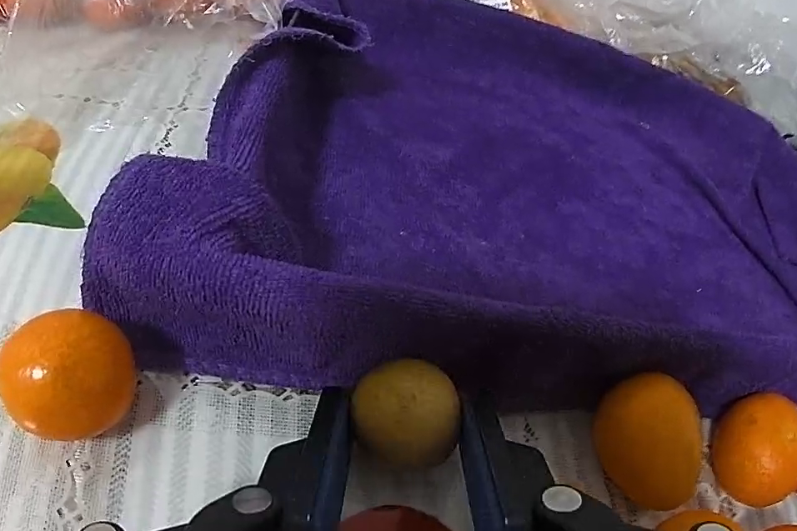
1. If a person looks straight into the lens, is the yellow-green fruit at pixel <404, 407> on their left side relative to the orange at pixel <67, 377>?
yes
2. When shrinking the frame from the left edge only, which survives the crop longest, the yellow-green fruit at pixel <404, 407> or the orange at pixel <67, 377>?
the yellow-green fruit
